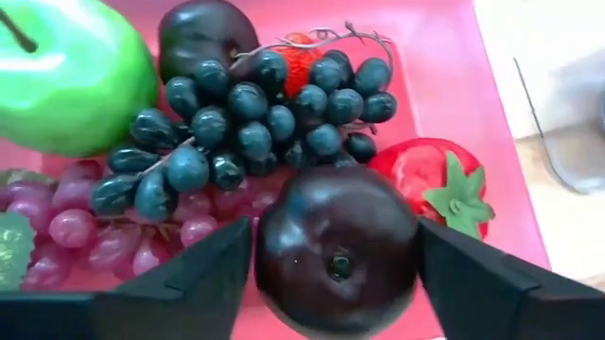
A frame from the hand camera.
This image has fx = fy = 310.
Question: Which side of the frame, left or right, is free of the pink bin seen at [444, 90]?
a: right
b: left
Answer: b

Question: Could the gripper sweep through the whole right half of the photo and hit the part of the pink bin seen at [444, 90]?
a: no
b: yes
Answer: b

